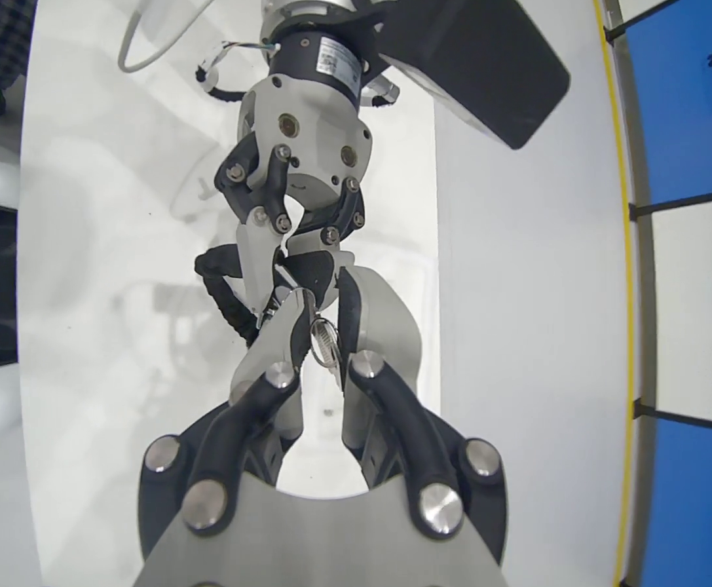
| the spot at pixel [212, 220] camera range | 0.4 m |
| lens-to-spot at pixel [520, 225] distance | 1.6 m |
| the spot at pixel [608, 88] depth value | 2.1 m |
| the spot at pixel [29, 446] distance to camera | 0.3 m |
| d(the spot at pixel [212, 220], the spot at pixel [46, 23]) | 0.3 m |
